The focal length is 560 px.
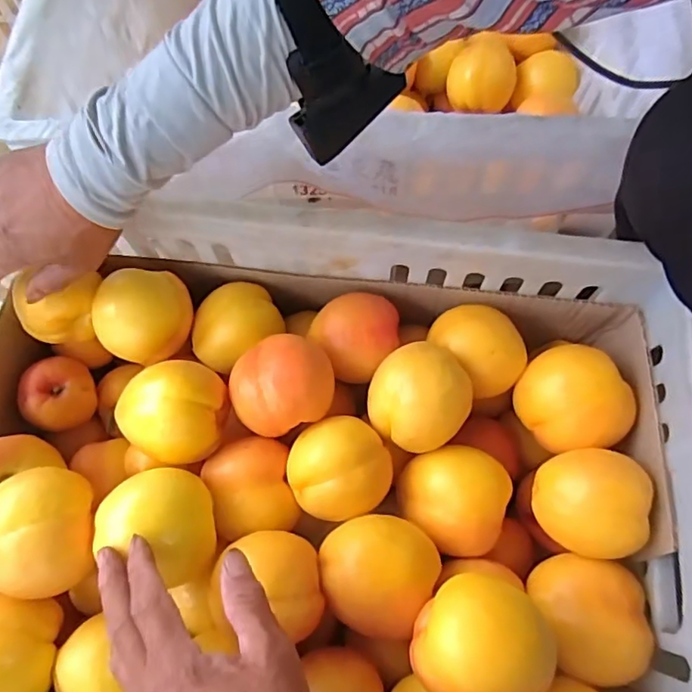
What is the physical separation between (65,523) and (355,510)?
0.177 m

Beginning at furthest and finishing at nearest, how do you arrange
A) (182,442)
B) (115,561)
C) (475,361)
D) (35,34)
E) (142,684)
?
1. (35,34)
2. (475,361)
3. (182,442)
4. (115,561)
5. (142,684)

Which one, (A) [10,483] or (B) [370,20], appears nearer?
(B) [370,20]

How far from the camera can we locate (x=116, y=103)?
0.288 m

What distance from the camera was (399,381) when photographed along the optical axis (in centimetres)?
36.1

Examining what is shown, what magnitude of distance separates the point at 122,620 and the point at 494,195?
39.4cm

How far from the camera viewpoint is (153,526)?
1.044ft

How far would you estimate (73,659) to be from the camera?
0.323 m

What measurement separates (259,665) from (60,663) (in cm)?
15.8

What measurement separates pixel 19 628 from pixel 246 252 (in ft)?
0.903

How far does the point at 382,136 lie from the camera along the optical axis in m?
0.392

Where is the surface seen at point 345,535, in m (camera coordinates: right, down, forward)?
(-0.001, 0.117, 0.342)

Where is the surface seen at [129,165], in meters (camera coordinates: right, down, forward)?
(-0.115, -0.096, 0.293)

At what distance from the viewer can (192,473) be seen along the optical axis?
36.9 cm

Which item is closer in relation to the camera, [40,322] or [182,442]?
[182,442]

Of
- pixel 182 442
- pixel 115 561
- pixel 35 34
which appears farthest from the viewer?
pixel 35 34

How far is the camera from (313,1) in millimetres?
262

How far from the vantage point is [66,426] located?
0.438m

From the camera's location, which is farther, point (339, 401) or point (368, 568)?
point (339, 401)

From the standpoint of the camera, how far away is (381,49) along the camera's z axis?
11.38 inches

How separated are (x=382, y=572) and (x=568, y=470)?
13.2cm

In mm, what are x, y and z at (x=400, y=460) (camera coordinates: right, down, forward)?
(38, 81, 392)

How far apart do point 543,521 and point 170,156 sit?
0.307m
